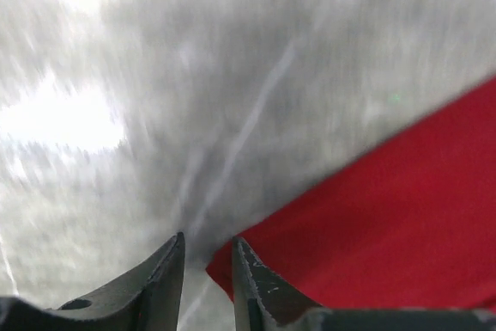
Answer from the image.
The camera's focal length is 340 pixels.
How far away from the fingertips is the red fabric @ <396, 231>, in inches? 3.5
